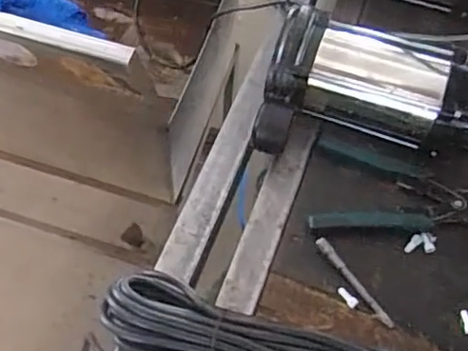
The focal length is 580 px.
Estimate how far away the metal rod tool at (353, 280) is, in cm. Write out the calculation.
Edges: (316, 238), (390, 329)
Physical size across the view ≈ 11.0 cm
Size in the image = √((390 − 316)² + (329 − 238)²) = 117 px
Depth = focal length × physical size ÷ size in the image = 580 × 11.0 ÷ 117 = 54.5 cm
